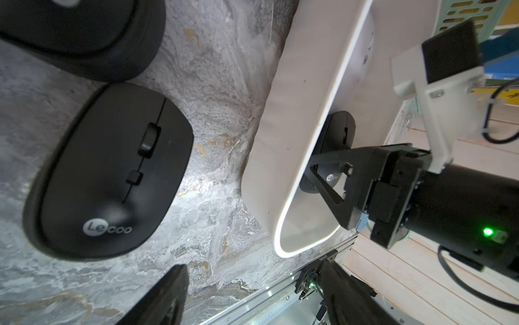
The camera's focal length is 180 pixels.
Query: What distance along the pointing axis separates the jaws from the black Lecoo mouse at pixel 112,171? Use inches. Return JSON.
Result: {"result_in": 0.5}
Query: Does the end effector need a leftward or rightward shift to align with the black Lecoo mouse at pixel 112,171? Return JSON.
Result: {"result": "left"}
